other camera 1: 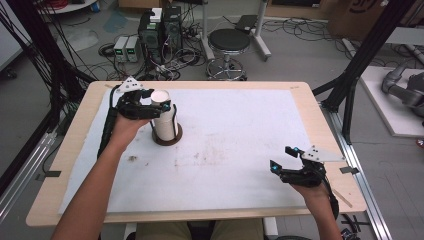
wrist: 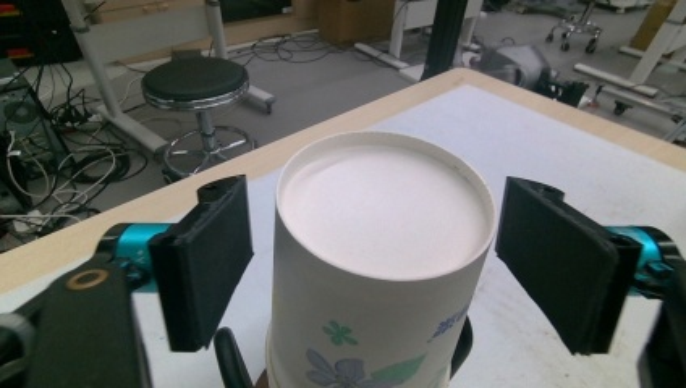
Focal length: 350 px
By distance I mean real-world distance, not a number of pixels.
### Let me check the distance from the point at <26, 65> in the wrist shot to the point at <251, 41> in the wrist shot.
1.33 m

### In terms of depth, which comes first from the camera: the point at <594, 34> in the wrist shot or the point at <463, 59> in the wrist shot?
The point at <463, 59> in the wrist shot

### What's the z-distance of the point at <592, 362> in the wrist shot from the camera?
0.25 m

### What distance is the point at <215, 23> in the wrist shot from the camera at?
1.65 m

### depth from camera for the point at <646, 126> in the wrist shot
1.83 m

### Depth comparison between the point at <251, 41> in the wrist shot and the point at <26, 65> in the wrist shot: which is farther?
The point at <251, 41> in the wrist shot

